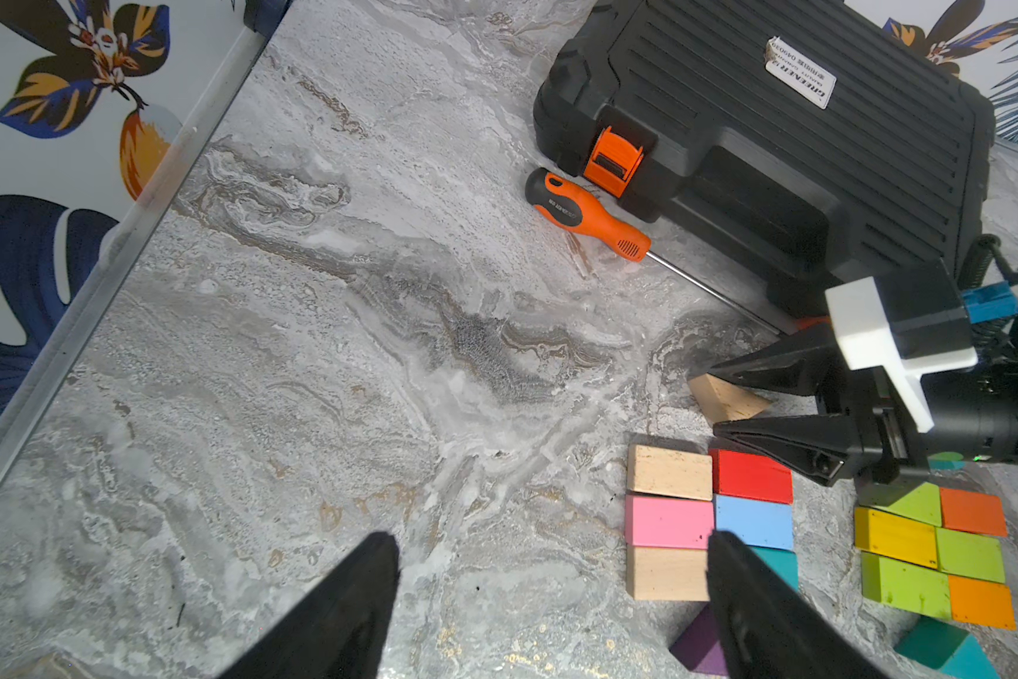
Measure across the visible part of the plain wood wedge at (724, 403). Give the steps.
Real span ≈ 3.0 cm
Edge pixels: (716, 423), (733, 384)
Apparent span = √((733 - 716)² + (423 - 384)²) = 43 px
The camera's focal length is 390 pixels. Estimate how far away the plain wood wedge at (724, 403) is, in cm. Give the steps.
Distance = focal length · real span / apparent span = 390 · 3.0 / 43 = 27.2 cm
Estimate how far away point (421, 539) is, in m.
0.25
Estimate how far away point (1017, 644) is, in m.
0.31
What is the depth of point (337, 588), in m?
0.07
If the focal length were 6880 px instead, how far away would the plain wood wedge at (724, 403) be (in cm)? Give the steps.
Distance = focal length · real span / apparent span = 6880 · 3.0 / 43 = 480.0 cm
